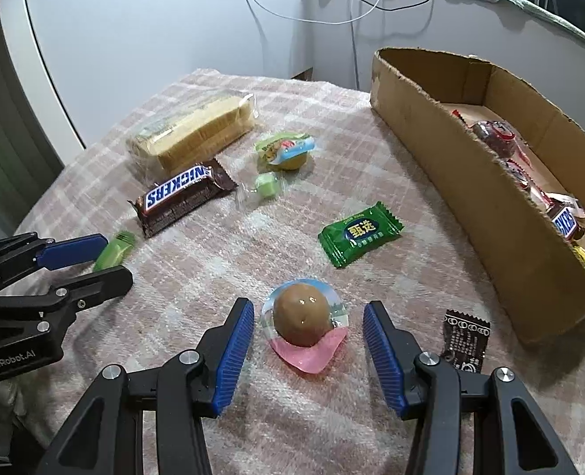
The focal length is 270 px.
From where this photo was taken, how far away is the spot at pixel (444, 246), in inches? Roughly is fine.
6 inches.
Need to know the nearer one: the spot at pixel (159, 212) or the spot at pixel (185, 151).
The spot at pixel (159, 212).
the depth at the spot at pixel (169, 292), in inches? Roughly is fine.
6 inches.
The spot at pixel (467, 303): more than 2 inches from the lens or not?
Yes.
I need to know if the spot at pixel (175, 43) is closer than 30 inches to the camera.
Yes.
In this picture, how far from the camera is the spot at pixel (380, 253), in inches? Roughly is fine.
6 inches.
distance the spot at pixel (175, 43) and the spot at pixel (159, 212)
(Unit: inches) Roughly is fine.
14 inches.
